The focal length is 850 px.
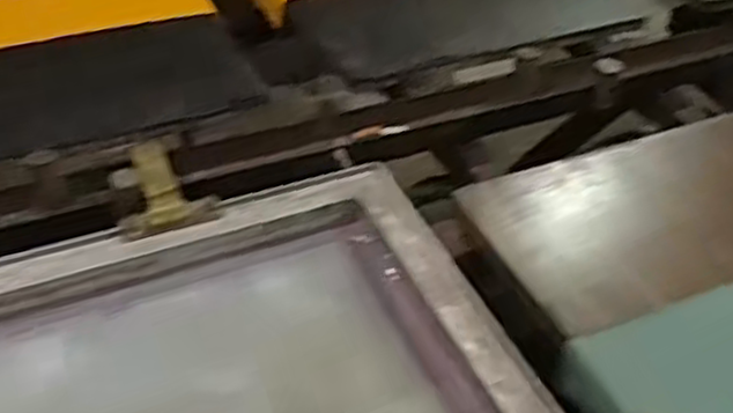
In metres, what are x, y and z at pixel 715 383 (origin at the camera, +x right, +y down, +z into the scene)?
(0.248, 0.126, 0.610)

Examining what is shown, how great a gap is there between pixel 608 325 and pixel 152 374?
343 mm

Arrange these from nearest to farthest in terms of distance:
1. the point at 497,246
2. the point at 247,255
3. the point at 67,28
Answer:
the point at 247,255, the point at 497,246, the point at 67,28

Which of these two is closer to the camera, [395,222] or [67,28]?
[395,222]

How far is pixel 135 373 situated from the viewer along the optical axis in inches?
23.11

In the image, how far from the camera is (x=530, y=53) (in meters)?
0.877

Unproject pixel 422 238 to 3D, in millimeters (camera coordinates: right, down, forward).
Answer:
(44, 26, 673)

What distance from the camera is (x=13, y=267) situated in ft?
2.047

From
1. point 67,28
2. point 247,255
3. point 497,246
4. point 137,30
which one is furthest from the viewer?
point 67,28

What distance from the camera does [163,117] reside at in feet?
2.677

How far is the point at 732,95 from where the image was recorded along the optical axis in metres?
1.203

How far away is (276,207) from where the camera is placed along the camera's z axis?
694 millimetres

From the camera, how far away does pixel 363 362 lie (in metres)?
0.600

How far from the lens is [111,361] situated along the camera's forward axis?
1.937 feet

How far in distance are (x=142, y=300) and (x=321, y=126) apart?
28.0 centimetres

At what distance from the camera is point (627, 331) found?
0.629 m

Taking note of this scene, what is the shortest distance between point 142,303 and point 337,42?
47.1cm

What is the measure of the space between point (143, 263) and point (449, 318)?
0.232m

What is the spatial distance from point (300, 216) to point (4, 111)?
0.305 metres

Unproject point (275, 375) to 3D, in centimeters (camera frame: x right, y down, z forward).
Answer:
(-6.3, 11.7, 59.2)

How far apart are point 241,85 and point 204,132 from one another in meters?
0.076

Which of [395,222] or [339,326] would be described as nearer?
[339,326]

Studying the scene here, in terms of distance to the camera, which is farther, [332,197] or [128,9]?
[128,9]
